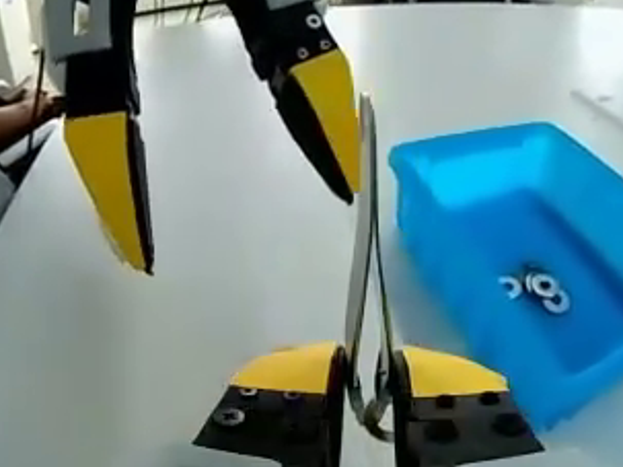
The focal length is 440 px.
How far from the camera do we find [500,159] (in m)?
0.254

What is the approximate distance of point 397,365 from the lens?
0.103 m

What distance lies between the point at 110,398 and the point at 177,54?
504mm

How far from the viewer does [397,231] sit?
0.262 meters

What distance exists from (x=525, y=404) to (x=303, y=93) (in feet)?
0.472

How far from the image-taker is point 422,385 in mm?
91

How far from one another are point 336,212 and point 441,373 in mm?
190

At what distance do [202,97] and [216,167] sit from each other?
0.470 feet

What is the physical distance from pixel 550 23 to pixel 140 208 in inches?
30.99

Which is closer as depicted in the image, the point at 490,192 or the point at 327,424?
the point at 327,424

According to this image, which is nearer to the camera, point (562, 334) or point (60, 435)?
point (60, 435)

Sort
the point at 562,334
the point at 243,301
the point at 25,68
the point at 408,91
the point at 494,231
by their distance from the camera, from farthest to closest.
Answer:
the point at 25,68 → the point at 408,91 → the point at 494,231 → the point at 243,301 → the point at 562,334

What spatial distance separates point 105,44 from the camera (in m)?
0.116

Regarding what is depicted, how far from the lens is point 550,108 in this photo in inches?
14.80

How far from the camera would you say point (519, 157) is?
0.256 meters

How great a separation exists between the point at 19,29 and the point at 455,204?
12.226ft

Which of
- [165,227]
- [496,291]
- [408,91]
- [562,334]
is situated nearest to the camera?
[496,291]

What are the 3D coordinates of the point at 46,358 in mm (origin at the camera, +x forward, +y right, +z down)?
(198, -144, 74)

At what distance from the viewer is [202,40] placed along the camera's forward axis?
1.987 ft

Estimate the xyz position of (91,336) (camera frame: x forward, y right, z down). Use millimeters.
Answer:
(211, -119, 60)

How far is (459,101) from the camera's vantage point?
39.3 centimetres

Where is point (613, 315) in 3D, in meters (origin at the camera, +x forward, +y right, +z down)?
(0.190, 0.157, 0.052)
